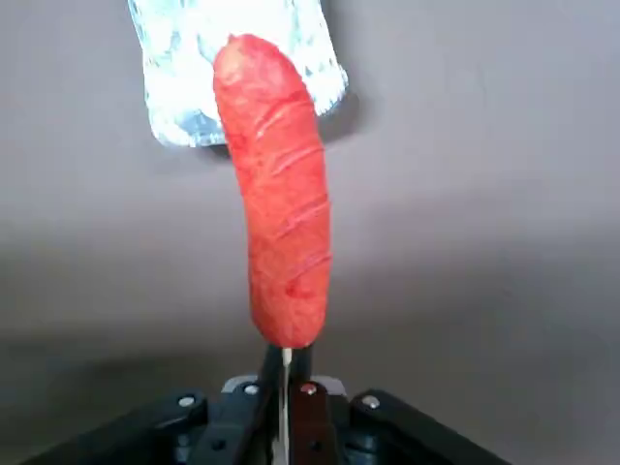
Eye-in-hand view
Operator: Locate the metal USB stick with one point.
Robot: The camera can't see the metal USB stick from here.
Operator: Tell me the distance from the viewpoint to the pale stick. (Unit: mm) Roughly is fine.
Robot: Around 128 mm.
